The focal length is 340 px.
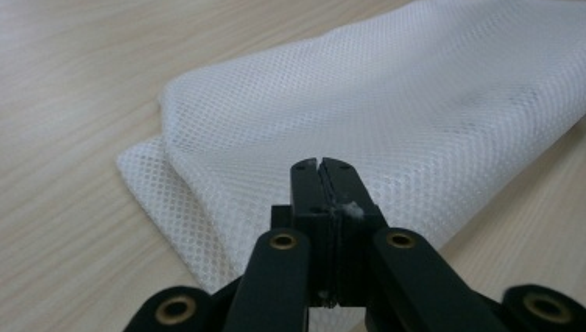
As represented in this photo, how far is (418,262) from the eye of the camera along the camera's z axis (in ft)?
0.210

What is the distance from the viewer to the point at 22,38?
10.16 inches

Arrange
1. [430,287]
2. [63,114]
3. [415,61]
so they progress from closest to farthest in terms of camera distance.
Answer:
[430,287] → [63,114] → [415,61]

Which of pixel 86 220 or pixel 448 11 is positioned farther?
pixel 448 11

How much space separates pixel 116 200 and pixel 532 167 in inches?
10.27

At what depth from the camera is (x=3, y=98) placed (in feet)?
0.727

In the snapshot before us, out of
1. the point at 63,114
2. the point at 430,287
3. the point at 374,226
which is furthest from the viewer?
the point at 63,114

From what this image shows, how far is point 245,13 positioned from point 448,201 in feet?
0.796

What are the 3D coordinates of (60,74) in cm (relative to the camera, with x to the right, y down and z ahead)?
(-16.7, -6.6, 24.0)

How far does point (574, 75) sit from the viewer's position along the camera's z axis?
20.5 cm

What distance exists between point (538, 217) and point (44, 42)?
366 millimetres

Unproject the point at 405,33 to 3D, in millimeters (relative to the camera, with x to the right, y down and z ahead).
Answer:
(97, -113, 287)

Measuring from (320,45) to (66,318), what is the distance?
0.240 metres

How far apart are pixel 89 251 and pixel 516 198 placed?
24.5cm

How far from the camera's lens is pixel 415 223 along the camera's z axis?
0.496ft

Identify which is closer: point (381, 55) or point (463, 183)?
point (463, 183)

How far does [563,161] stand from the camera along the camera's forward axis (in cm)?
22.9

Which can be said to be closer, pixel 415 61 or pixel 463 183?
pixel 463 183

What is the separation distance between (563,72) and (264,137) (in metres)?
0.187

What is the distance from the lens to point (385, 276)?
0.211ft

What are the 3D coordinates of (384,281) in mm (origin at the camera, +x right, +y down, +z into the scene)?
(18, 22, 65)

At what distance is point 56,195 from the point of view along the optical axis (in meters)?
0.186

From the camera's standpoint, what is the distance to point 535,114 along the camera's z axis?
0.189 metres
